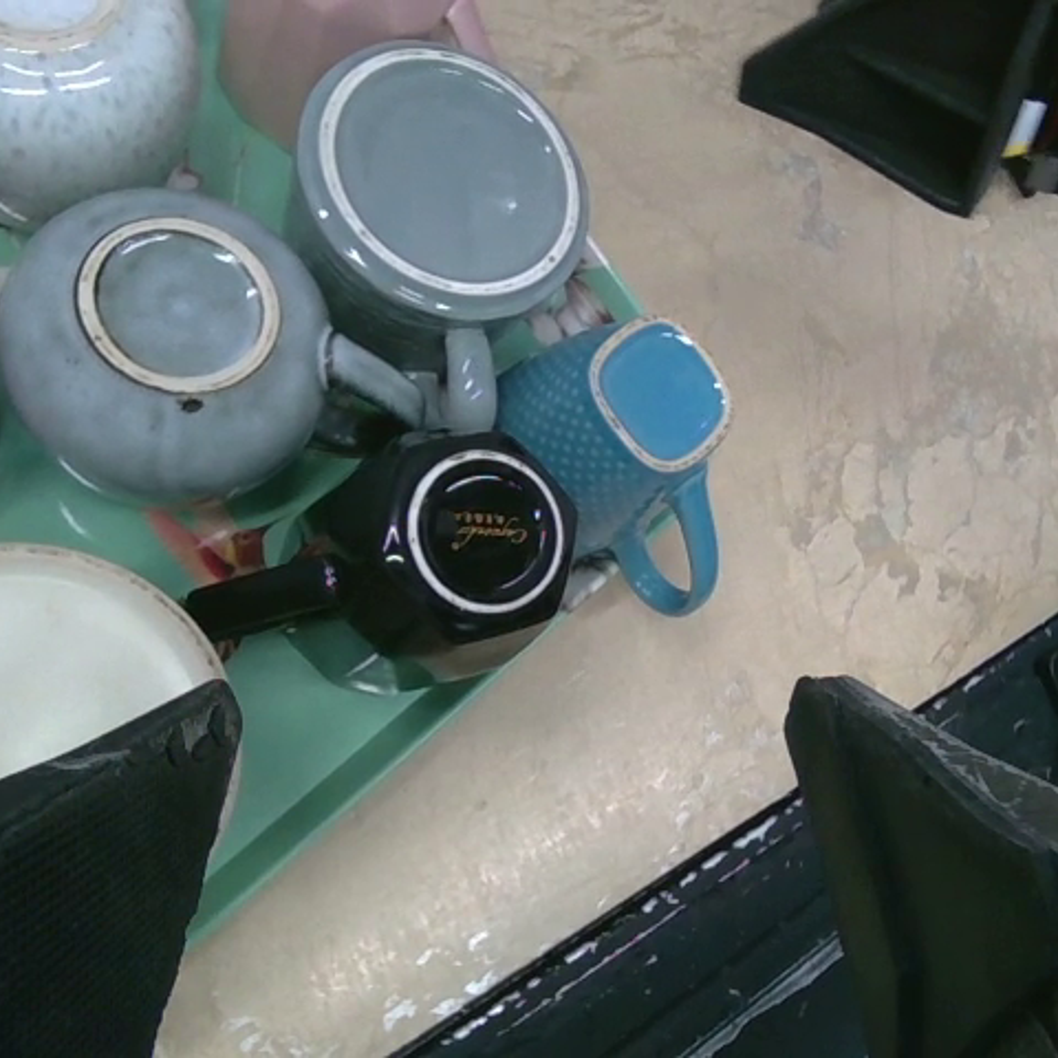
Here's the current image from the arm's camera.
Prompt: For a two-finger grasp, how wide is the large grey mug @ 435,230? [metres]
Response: roughly 0.096 m

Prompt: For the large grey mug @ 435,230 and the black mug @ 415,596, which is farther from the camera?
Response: The large grey mug is further away.

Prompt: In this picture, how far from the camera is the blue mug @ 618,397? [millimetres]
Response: It's 303 mm away.

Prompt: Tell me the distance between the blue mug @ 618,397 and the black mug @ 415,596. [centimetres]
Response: Looks like 9.6 cm.

